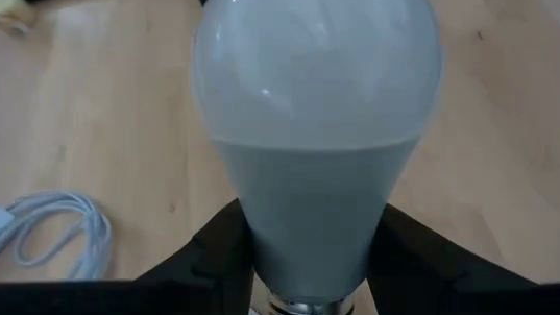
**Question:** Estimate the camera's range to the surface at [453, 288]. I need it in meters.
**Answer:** 0.057m

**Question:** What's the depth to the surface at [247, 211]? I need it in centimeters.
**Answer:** 8.2cm

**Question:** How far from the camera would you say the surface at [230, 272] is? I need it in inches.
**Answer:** 2.6in

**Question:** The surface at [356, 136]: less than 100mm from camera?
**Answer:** Yes

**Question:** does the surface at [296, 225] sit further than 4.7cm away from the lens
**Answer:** Yes

